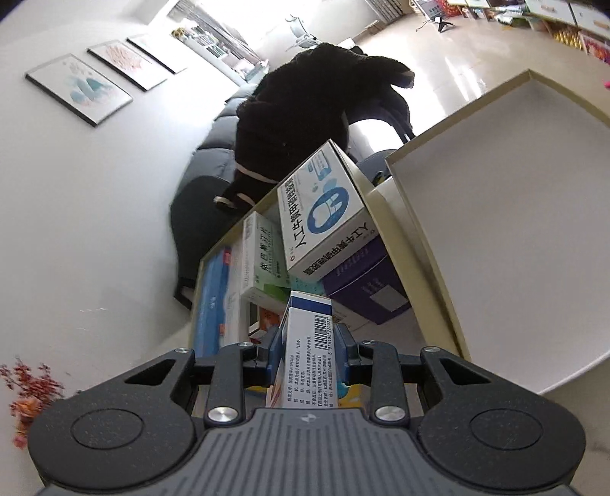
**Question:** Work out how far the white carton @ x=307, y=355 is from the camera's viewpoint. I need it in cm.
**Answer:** 11.6 centimetres.

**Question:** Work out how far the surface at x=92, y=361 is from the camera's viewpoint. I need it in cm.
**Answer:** 69.6 centimetres.

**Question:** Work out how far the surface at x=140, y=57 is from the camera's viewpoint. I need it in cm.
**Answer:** 164.0 centimetres.

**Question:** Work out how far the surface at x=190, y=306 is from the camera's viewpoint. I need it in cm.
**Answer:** 111.1 centimetres.

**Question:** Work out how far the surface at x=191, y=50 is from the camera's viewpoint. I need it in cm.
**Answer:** 257.7 centimetres.

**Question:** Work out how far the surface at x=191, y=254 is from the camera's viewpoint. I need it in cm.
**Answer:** 117.2 centimetres.

